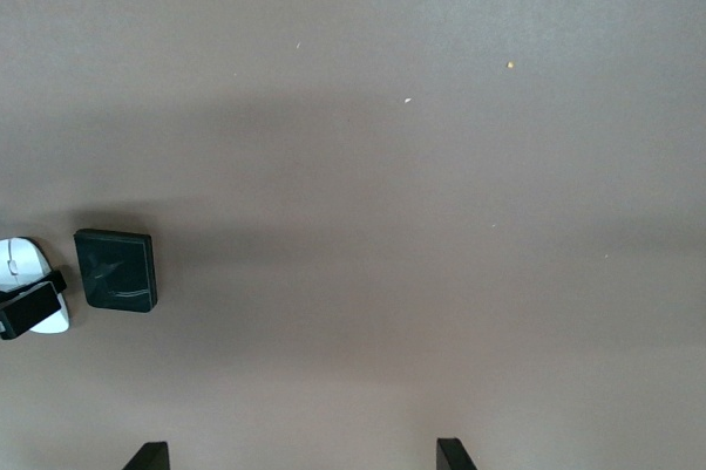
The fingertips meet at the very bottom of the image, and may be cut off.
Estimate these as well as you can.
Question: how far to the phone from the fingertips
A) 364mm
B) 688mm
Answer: A) 364mm

